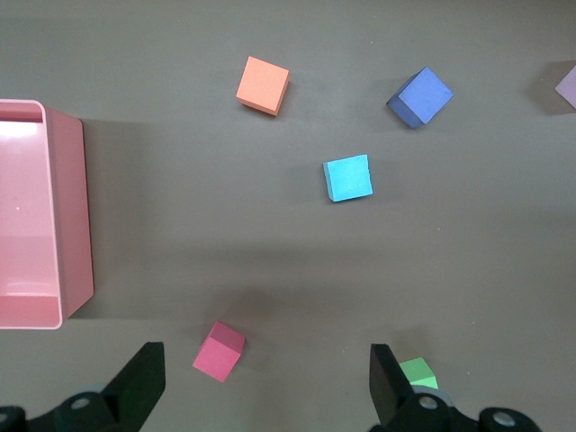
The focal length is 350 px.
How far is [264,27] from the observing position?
54.0 centimetres

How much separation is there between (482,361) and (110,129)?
761mm

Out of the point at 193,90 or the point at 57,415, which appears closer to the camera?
the point at 57,415

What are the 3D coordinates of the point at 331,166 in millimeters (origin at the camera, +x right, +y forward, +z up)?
(60, 515, 78)

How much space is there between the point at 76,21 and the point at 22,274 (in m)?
0.42

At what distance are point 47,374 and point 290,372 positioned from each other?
43.8 cm

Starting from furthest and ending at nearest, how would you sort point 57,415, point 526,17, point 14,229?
point 14,229 > point 526,17 > point 57,415

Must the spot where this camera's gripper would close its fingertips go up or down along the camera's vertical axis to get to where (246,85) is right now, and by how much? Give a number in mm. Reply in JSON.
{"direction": "up", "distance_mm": 252}

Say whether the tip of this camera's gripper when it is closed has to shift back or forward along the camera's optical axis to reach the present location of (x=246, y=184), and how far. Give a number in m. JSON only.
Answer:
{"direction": "forward", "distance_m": 0.412}

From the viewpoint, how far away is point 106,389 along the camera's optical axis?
4.51 inches

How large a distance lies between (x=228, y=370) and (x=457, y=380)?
41.7 centimetres

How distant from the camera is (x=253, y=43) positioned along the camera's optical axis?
543mm

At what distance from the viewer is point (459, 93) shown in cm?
55.9

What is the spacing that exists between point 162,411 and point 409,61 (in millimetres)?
744

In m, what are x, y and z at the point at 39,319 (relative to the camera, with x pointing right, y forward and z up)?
(-0.384, 0.527, -0.151)

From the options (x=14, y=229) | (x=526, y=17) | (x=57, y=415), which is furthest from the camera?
(x=14, y=229)

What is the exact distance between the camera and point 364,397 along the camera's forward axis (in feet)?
2.09

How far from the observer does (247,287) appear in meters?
0.60

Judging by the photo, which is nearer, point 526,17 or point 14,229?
point 526,17

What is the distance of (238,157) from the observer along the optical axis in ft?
1.87

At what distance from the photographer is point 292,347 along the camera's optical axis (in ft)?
2.04

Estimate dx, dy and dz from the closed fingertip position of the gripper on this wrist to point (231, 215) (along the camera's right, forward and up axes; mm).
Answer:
(-88, 419, 69)

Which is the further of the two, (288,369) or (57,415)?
(288,369)

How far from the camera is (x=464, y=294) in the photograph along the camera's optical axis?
2.001ft

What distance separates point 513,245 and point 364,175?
307 millimetres

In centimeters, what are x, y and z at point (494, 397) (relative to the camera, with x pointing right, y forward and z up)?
(37.8, 64.1, -32.9)

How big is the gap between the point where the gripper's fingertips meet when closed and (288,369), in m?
0.51
